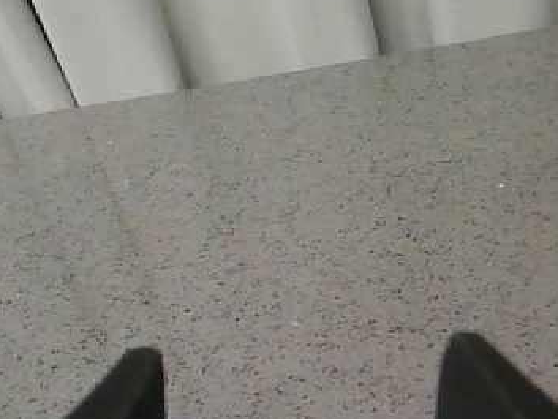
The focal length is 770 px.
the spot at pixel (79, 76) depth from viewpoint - 0.647 m.
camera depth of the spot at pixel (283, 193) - 0.486 m.
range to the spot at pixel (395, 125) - 0.521 m.
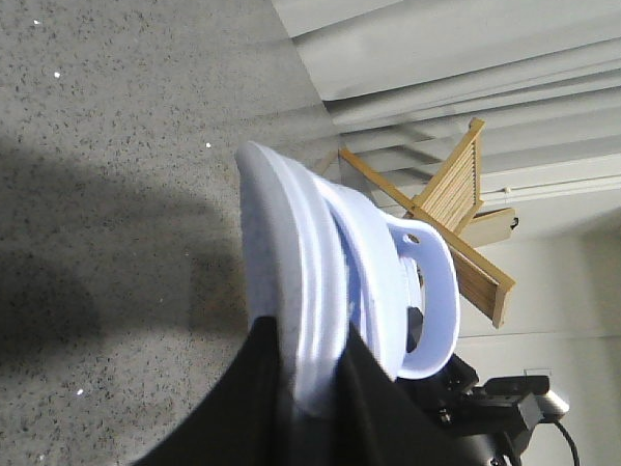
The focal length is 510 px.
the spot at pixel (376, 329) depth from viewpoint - 0.152 m.
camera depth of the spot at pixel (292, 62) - 0.742 m.
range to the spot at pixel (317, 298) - 0.101 m.
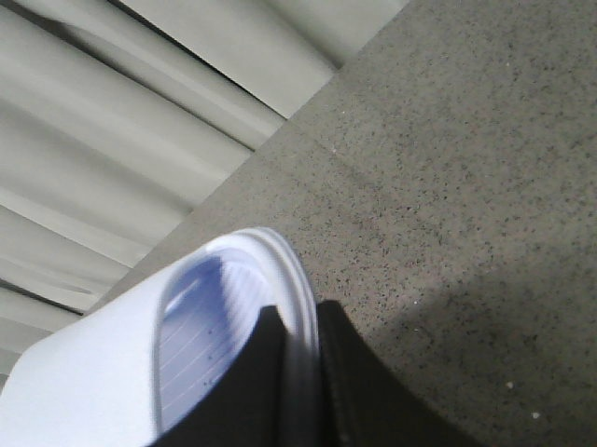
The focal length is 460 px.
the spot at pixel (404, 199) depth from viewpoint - 0.348 m.
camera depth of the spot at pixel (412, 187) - 0.346 m.
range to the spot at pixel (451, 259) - 0.285 m.
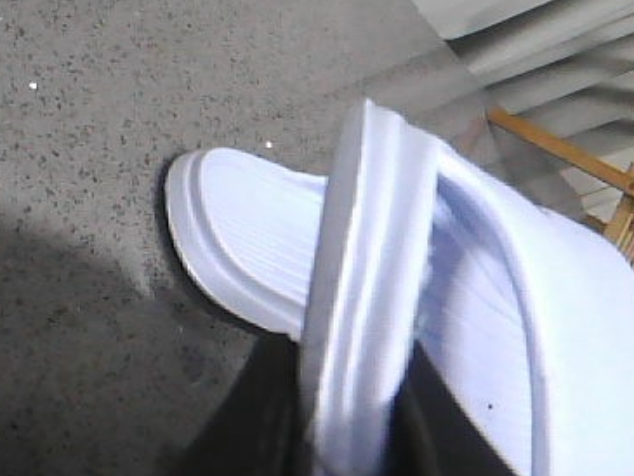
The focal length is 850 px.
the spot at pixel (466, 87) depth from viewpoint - 0.947 m.
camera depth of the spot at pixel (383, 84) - 0.693 m.
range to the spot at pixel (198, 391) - 0.365 m.
